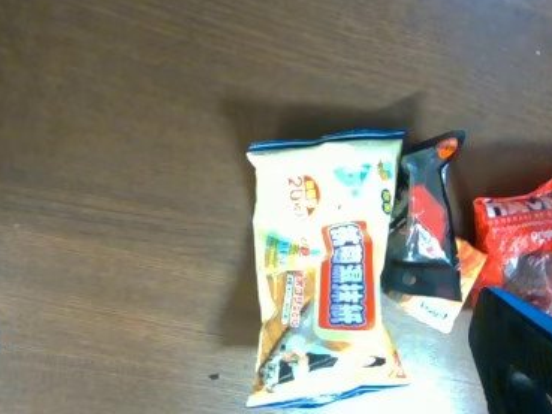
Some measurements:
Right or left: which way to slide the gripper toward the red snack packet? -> right
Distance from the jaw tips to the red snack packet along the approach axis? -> 262 millimetres
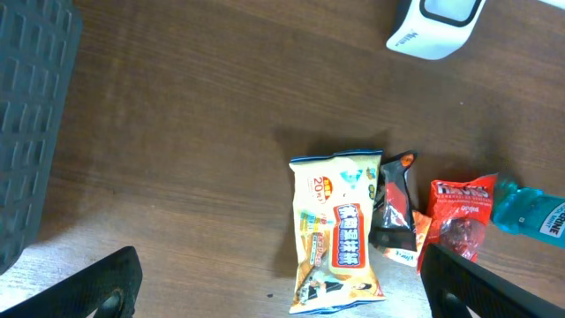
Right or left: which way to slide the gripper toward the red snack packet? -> right
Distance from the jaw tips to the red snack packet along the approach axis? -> 260 millimetres
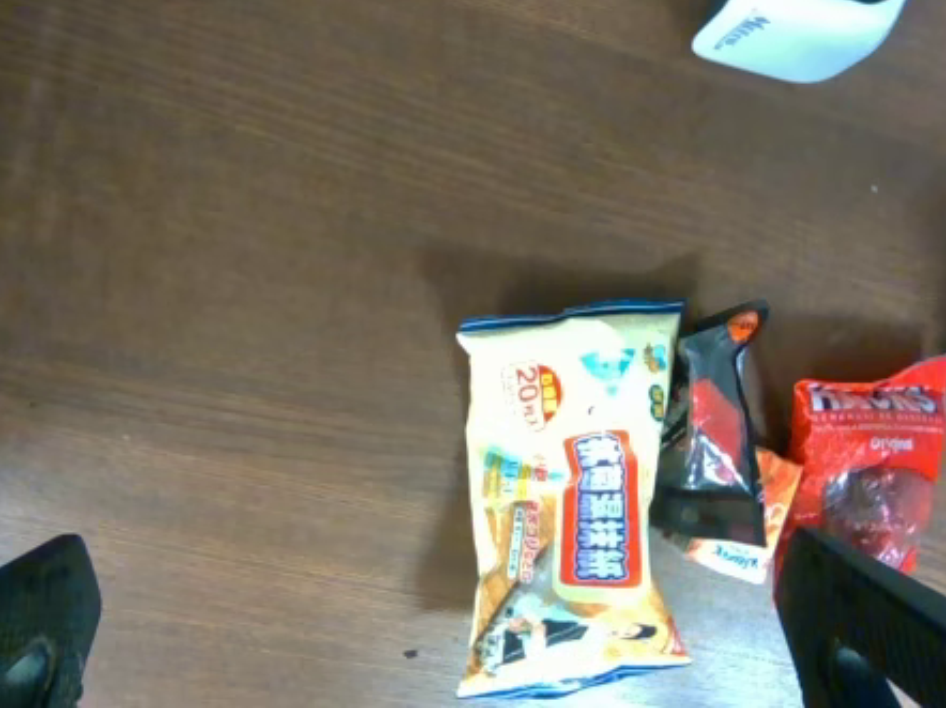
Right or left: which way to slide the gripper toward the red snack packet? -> right
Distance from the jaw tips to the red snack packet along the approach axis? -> 264 millimetres
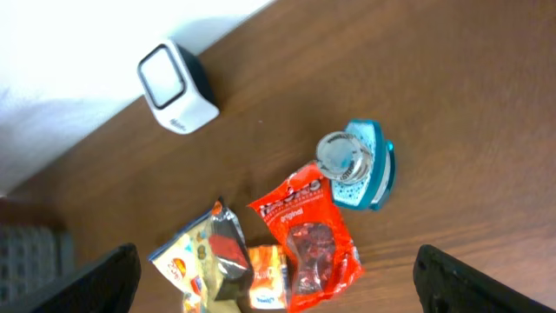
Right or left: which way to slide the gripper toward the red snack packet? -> right
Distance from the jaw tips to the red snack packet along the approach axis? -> 202 millimetres
